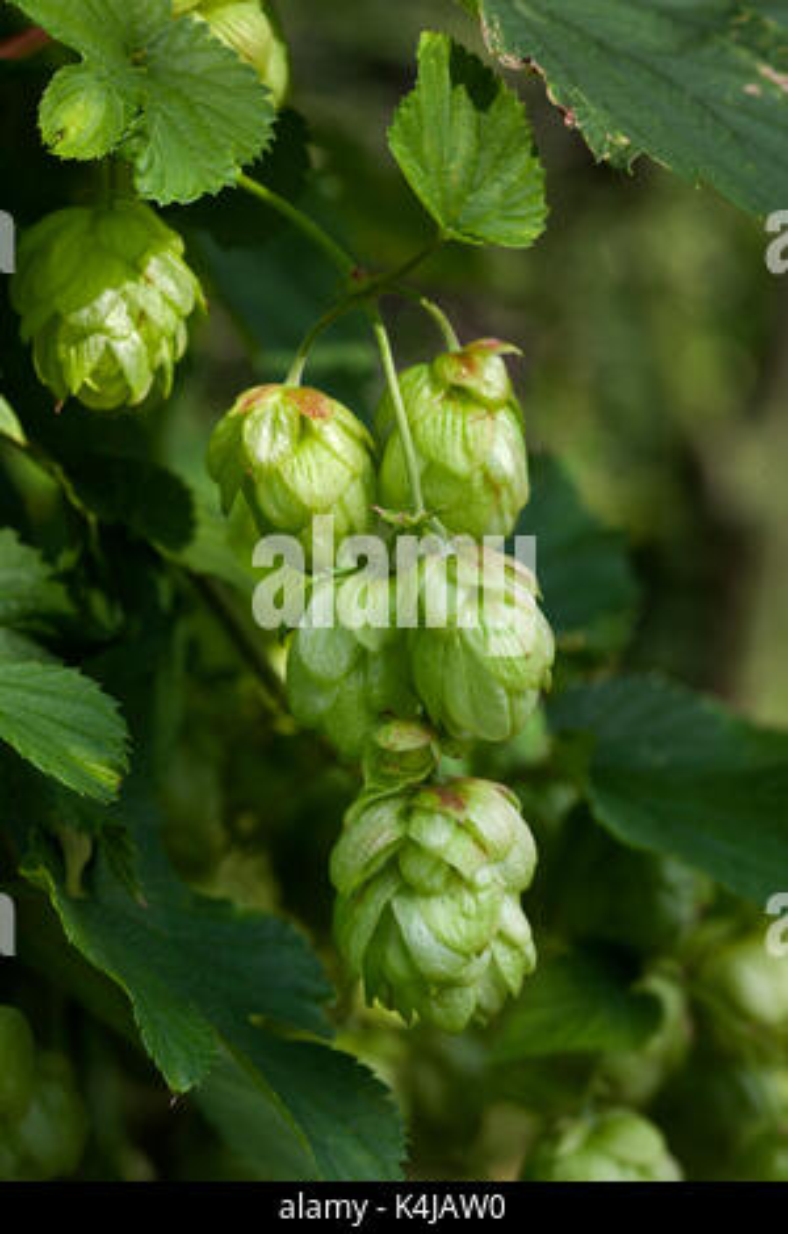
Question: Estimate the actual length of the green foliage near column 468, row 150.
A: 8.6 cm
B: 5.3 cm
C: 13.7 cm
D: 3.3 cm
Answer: D: 3.3 cm

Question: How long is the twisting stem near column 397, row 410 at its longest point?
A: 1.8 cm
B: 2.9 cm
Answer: B: 2.9 cm

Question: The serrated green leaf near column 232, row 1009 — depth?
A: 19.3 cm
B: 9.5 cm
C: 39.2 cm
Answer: C: 39.2 cm

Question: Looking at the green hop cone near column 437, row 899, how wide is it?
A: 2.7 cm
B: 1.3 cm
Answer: A: 2.7 cm

